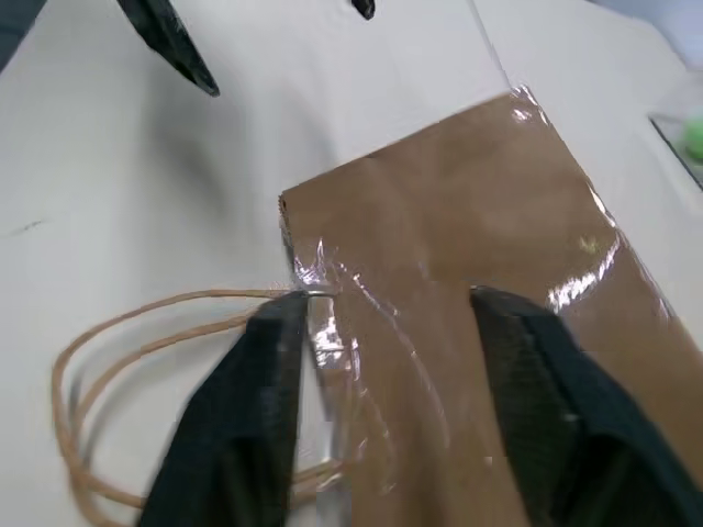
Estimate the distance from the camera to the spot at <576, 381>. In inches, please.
2.5 in
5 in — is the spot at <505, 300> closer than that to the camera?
yep
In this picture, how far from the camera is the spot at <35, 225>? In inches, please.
7.3 in
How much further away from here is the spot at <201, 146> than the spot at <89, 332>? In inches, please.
3.1 in
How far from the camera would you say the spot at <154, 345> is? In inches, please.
6.6 in
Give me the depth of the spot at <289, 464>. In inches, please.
2.9 in
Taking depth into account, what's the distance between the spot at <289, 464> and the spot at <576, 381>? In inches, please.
1.9 in
